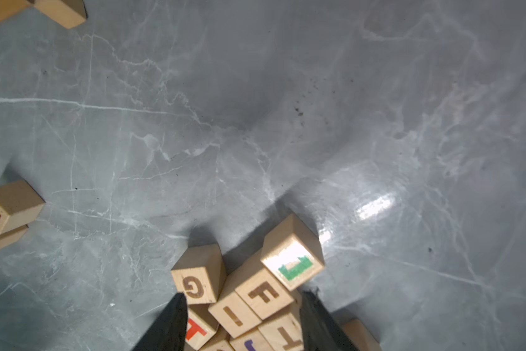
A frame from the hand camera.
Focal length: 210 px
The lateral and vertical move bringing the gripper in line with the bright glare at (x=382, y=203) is 95 mm right and 14 mm up.
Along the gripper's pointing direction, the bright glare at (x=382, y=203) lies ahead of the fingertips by 59 mm.
